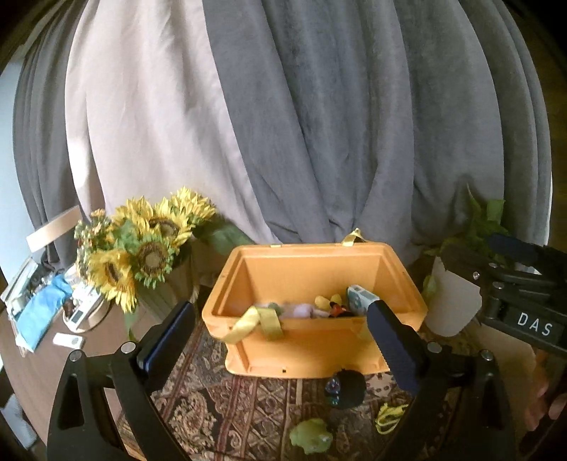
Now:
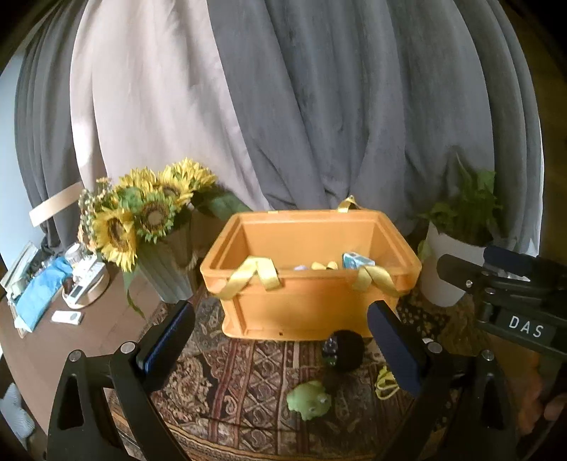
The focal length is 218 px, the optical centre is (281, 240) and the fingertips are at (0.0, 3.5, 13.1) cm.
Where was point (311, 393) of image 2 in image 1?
[313, 431]
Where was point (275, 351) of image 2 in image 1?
[278, 388]
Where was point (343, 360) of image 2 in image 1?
[345, 401]
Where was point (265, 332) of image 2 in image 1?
[268, 369]
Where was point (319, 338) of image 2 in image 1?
[321, 376]
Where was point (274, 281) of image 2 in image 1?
[277, 330]
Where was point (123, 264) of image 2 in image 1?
[122, 304]
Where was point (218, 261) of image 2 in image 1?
[219, 304]
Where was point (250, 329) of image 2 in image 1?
[253, 366]
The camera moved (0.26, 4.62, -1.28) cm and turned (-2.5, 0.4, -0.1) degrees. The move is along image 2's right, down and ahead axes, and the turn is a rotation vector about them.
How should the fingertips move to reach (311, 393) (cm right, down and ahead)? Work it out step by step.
In image 1: (313, 431)
Lens distortion: too large to triangulate
Depth ≈ 21.5 cm
Right of the camera ≈ 3.7 cm
Down from the camera ≈ 18.5 cm
Offset = (right, down, depth) − fingertips = (3.7, 18.5, 21.5) − (0.0, 3.5, 13.1) = (3.7, 15.0, 8.4) cm
Between the fingers? no
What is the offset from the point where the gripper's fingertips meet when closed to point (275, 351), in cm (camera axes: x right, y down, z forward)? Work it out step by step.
In image 1: (278, 388)
Lens distortion: too large to triangulate
Depth ≈ 31.0 cm
Right of the camera ≈ -0.9 cm
Down from the camera ≈ 17.4 cm
Offset = (right, down, depth) − fingertips = (-0.9, 17.4, 31.0) − (0.0, 3.5, 13.1) = (-0.9, 13.9, 17.9) cm
Between the fingers? no
